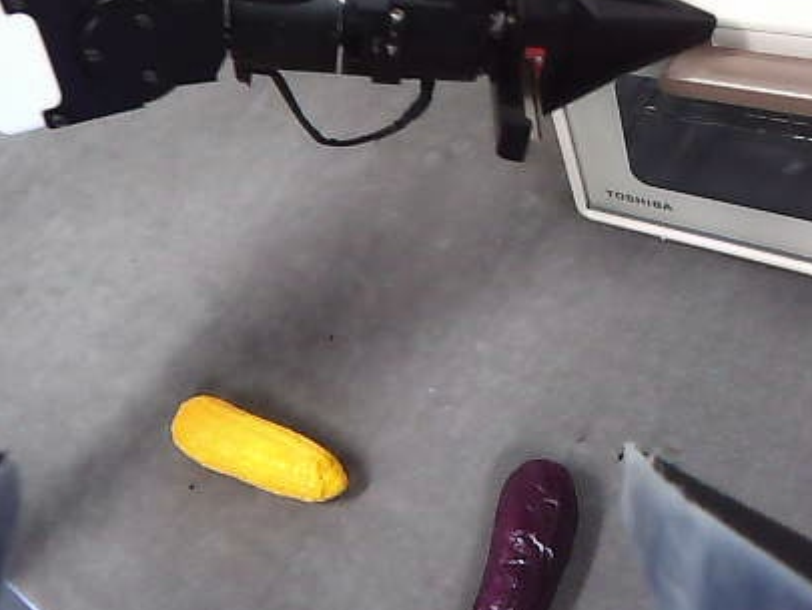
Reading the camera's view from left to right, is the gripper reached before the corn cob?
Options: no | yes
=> no
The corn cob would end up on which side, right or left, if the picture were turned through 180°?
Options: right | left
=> right
